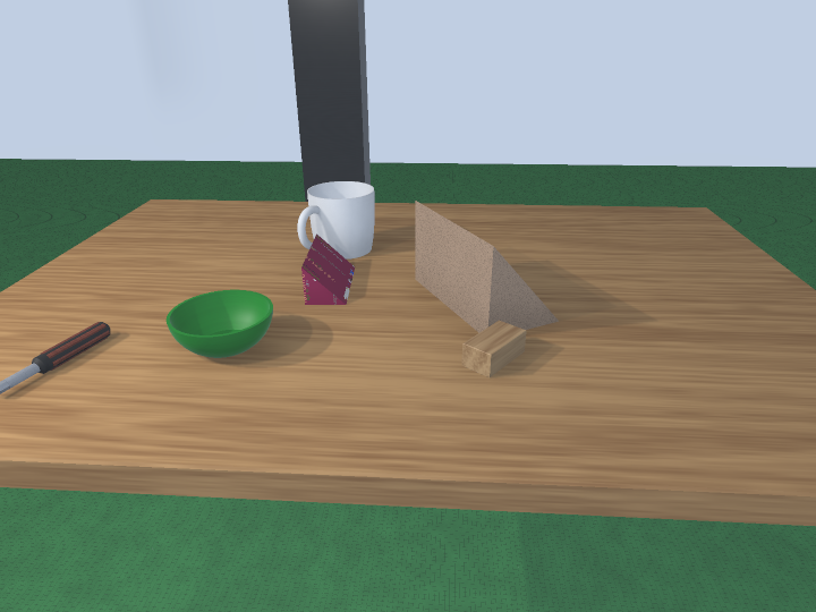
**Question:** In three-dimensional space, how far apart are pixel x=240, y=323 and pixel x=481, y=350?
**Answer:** around 242 mm

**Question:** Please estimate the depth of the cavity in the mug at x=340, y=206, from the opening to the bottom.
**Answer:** around 74 mm

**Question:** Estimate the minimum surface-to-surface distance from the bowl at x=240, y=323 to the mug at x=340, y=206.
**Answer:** around 149 mm

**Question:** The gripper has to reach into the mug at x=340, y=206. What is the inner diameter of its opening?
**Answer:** around 83 mm

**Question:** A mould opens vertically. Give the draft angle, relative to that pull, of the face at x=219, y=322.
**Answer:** around 45°

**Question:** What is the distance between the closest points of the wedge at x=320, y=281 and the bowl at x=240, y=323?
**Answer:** around 58 mm

